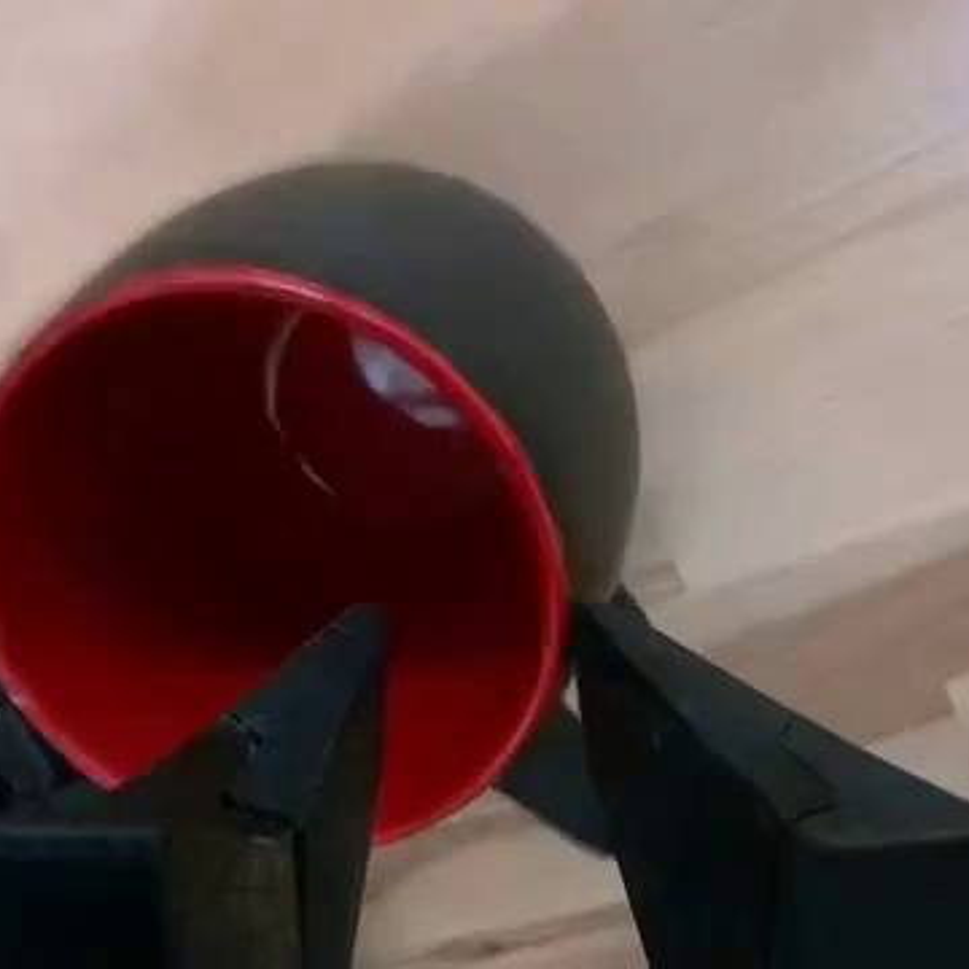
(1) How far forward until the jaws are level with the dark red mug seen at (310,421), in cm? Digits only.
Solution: 9.6
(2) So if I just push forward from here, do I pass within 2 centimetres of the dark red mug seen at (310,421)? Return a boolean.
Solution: False
